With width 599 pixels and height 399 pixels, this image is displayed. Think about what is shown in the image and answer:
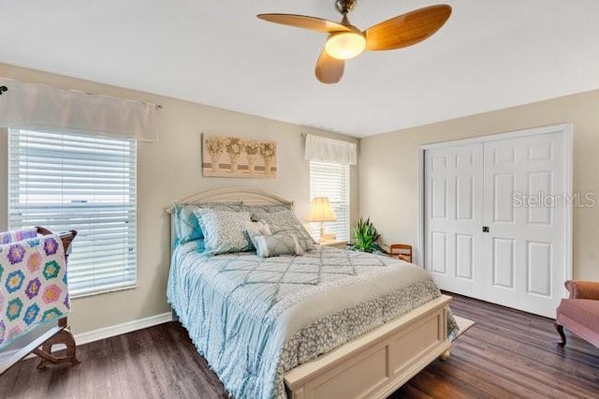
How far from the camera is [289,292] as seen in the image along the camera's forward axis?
5.08ft

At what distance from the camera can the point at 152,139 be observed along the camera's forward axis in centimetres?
278

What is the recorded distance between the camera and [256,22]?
5.82 feet

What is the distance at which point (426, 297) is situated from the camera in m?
2.09

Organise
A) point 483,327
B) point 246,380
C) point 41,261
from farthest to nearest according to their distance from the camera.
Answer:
point 483,327 → point 41,261 → point 246,380

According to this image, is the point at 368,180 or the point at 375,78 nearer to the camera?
the point at 375,78

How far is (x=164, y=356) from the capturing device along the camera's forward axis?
89.3 inches

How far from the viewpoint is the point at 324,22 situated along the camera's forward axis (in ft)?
4.61

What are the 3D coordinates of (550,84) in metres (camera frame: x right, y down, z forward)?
(2.38, -1.09, 2.62)

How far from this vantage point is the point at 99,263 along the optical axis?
2582mm

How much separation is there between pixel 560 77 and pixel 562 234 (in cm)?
156

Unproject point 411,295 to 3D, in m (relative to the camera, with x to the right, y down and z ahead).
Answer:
(0.80, 0.68, 1.97)

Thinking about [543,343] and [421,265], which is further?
[421,265]

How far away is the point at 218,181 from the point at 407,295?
2347 mm

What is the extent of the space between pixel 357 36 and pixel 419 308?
183 cm

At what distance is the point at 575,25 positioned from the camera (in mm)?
1799

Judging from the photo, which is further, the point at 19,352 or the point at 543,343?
the point at 543,343

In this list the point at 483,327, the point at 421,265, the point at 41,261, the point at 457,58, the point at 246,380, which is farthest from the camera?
the point at 421,265

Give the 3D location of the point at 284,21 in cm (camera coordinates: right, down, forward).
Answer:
(-7, -90, 139)

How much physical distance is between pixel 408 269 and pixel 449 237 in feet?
6.80

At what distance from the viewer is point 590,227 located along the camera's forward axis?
8.95ft

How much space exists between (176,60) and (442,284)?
161 inches

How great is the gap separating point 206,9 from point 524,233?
376cm
